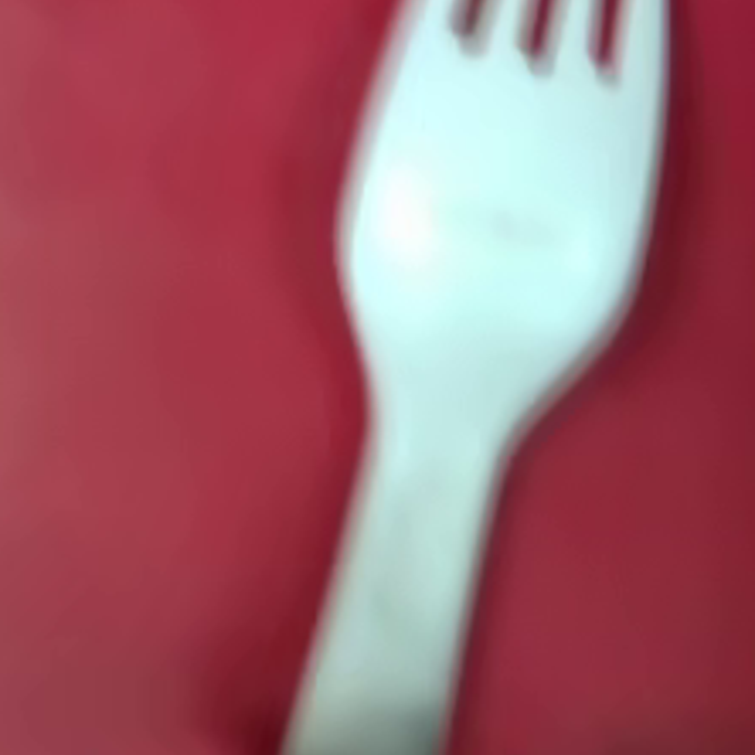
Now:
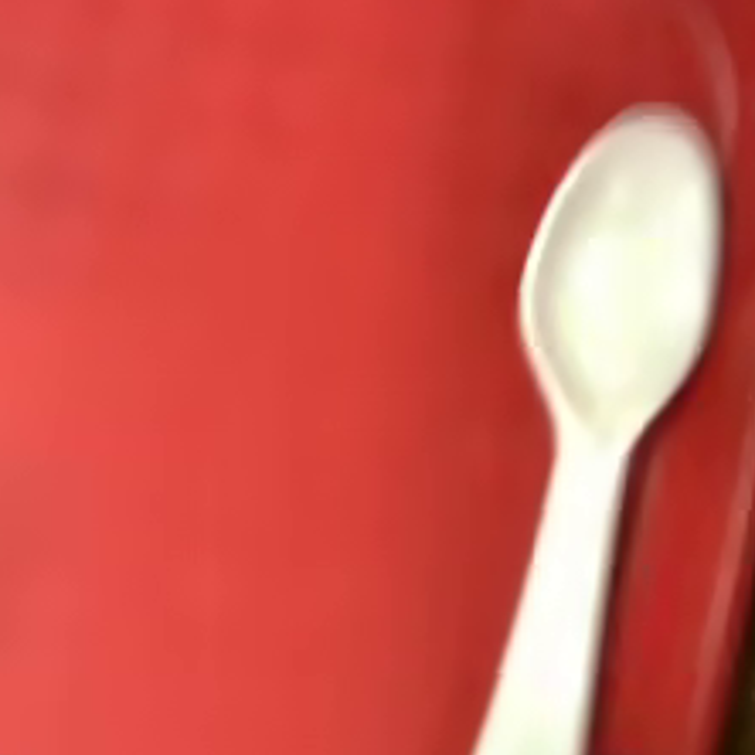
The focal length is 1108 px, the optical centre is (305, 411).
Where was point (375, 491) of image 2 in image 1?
[663, 662]
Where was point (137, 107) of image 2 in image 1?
out of view
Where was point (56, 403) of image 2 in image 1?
[79, 524]
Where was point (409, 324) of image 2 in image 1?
[719, 354]
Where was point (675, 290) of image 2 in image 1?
out of view
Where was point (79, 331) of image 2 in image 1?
[112, 394]
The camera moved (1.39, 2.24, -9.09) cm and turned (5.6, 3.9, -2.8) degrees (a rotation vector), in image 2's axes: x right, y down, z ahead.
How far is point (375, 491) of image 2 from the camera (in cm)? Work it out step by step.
Match in image 1: (663, 662)
Lens distortion: small
With the camera's turn undone = (663, 662) rotated by (-5.6, -3.9, 2.8) degrees = (575, 788)
Shift in y = 788 − 491 = 297 px
Pixels from centre = 788 − 411 = 377 px
Depth = (focal length × move down − pixels from centre × move ahead) / shift = (1108 × 2.24 − 377 × (-9.09)) / 297 = (2481.92 − (-3426.93)) / 297 = 5908.85 / 297 = 19.9 cm
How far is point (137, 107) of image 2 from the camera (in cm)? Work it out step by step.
Match in image 1: out of view, so can't triangulate
Depth by eye ≈ 20.2 cm
